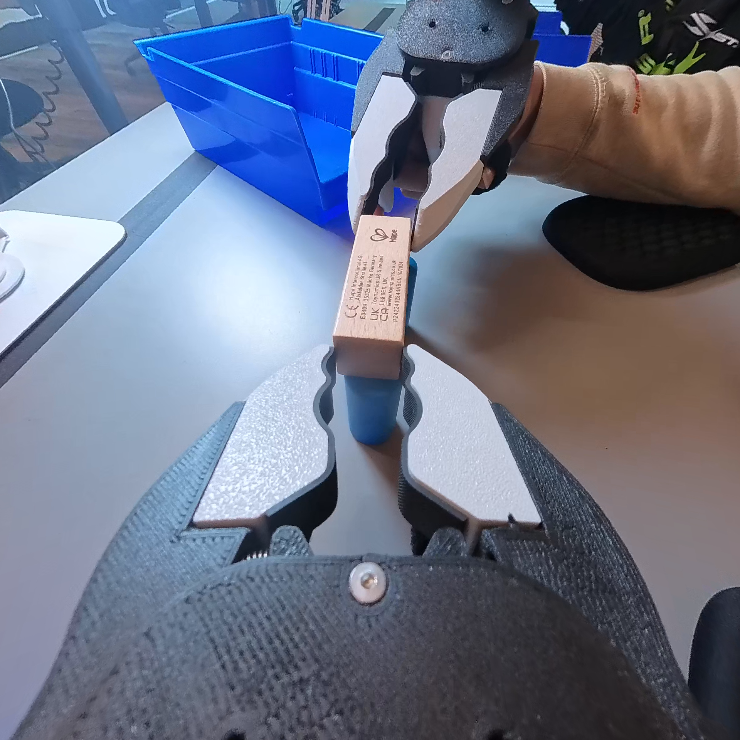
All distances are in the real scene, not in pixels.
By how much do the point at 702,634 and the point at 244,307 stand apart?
1.085 ft

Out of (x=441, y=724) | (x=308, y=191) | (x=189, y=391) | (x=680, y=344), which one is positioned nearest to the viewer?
(x=441, y=724)

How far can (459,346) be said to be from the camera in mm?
238

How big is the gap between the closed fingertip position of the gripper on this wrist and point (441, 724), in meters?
0.119

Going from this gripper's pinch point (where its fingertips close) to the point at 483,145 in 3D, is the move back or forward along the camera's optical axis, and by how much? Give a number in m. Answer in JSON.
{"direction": "forward", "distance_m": 0.021}

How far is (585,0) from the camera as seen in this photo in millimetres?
674

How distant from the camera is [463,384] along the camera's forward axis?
0.337ft

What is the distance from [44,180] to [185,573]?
0.552m

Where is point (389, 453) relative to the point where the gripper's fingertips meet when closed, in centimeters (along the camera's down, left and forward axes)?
(6.0, -1.3, 4.8)

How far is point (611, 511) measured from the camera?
0.174 meters

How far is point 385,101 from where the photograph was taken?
0.597 ft

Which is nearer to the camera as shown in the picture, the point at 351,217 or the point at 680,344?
the point at 351,217

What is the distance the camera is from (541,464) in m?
0.075

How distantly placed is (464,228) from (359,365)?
10.07 inches

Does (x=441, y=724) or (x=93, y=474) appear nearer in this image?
(x=441, y=724)

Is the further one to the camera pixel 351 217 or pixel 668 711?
pixel 351 217

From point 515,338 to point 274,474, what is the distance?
0.733 ft

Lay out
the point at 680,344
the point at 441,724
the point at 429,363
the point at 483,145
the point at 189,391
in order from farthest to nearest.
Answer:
the point at 680,344
the point at 189,391
the point at 483,145
the point at 429,363
the point at 441,724

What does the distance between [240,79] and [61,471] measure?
0.504 metres

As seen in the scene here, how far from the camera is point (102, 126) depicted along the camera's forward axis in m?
2.189

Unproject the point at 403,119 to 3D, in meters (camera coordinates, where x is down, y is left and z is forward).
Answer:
(-0.144, -0.019, 0.178)

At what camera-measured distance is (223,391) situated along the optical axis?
0.708ft

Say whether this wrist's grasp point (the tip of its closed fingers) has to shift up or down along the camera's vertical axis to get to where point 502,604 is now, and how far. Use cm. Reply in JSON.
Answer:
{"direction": "down", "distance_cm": 4.5}

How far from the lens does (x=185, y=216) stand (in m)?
0.333

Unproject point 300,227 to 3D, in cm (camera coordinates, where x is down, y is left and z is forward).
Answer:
(-14.9, 7.2, 32.5)

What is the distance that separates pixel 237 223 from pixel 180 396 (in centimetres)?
20.7

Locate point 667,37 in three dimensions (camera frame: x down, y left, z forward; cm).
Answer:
(-67.0, -60.0, 62.6)
